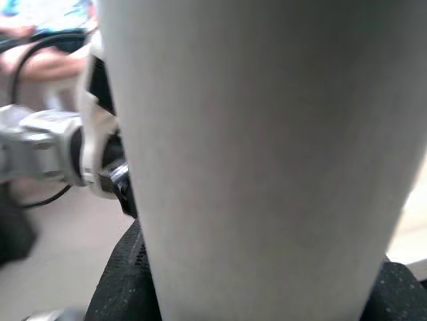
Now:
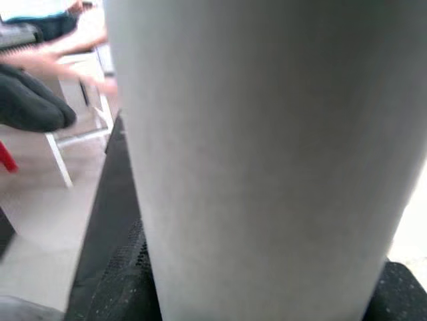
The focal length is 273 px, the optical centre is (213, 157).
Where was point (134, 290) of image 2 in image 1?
on the gripper
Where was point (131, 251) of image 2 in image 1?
on the gripper
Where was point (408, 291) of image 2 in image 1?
on the gripper
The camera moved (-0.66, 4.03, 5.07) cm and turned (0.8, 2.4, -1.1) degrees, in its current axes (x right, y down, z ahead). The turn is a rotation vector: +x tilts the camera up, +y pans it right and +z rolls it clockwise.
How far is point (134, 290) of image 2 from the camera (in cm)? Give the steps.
Match in image 1: it moves with the camera, so can't triangulate
Estimated depth ≈ 5.8 cm
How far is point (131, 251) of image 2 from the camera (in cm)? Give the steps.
Match in image 1: it moves with the camera, so can't triangulate
Estimated depth ≈ 6.6 cm
